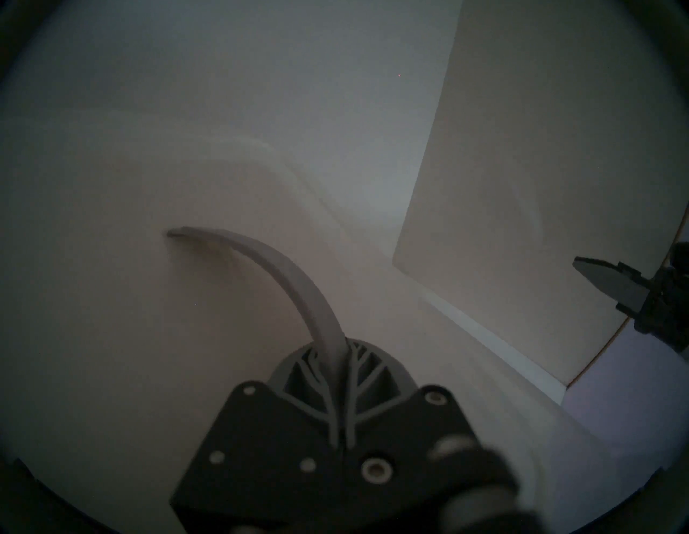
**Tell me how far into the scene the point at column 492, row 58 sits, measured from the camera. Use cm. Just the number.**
42.6

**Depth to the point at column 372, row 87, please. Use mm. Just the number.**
411

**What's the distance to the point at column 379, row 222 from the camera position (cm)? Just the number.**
62.8

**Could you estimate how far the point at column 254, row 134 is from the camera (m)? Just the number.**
0.333

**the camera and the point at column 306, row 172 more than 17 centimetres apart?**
yes

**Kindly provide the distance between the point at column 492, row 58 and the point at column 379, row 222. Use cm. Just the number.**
41.3

